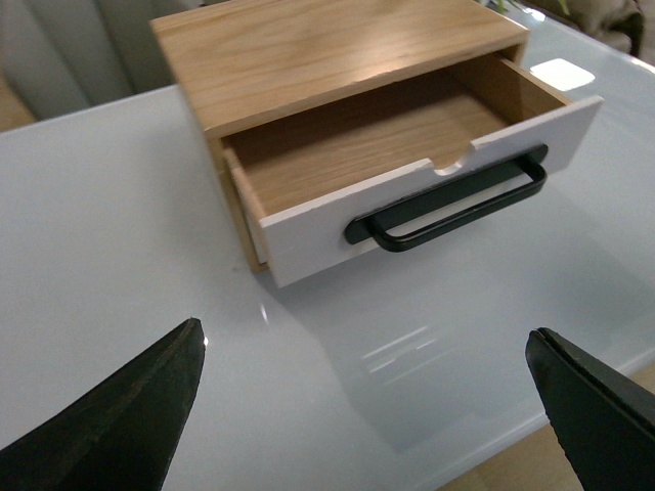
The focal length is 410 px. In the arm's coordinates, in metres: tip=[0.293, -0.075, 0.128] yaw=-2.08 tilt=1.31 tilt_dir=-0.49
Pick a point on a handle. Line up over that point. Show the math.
Handle: at (374, 224)
Spot straight below the gripper: below the image
Gap right in the image ≈ 0.020 m
Gap up in the image ≈ 0.181 m
Image right, in the arm's axes = (cos(yaw), sin(yaw)) = (cos(-2.08), sin(-2.08)) = (-0.487, -0.873)
Image up, in the arm's axes = (-sin(yaw), cos(yaw)) = (0.873, -0.487)
Move = gap right · image right + gap up · image up = 0.020 · (-0.487, -0.873) + 0.181 · (0.873, -0.487) = (0.148, -0.106) m
New position = tip + move = (0.293, -0.075) + (0.148, -0.106) = (0.441, -0.181) m
Distance to move = √(0.148² + (-0.106)²) = 0.182 m
Lined up to begin with (within 0.02 m)? 0.182 ≥ 0.02, so no
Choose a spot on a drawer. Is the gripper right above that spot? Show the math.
Drawer: at (323, 166)
Spot straight below the gripper: below the image
Gap right in the image ≈ -0.019 m
Gap up in the image ≈ 0.287 m
Image right, in the arm's axes = (cos(yaw), sin(yaw)) = (cos(-2.08), sin(-2.08)) = (-0.487, -0.873)
Image up, in the arm's axes = (-sin(yaw), cos(yaw)) = (0.873, -0.487)
Move = gap right · image right + gap up · image up = -0.019 · (-0.487, -0.873) + 0.287 · (0.873, -0.487) = (0.260, -0.123) m
New position = tip + move = (0.293, -0.075) + (0.260, -0.123) = (0.553, -0.198) m
Distance to move = √(0.260² + (-0.123)²) = 0.288 m
Lined up (within 0.02 m)? 0.288 ≥ 0.02, so no
